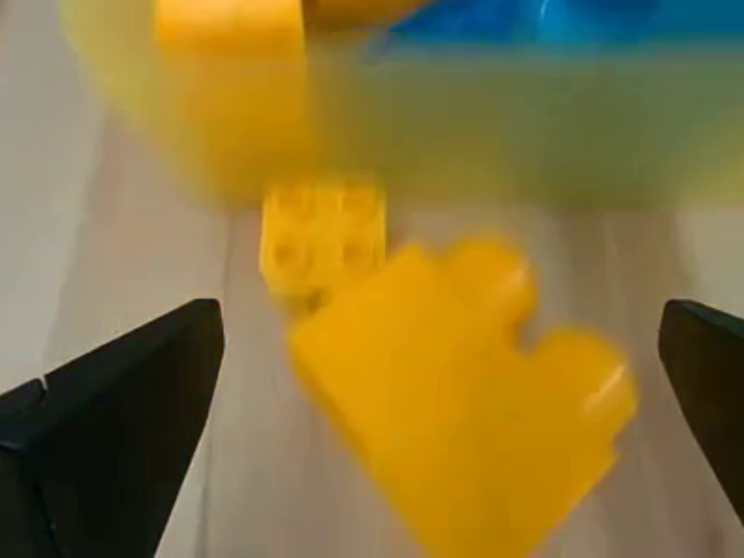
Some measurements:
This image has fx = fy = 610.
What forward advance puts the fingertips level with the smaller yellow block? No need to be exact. About 48 millimetres
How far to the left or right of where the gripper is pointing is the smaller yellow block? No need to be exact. 28 millimetres to the left
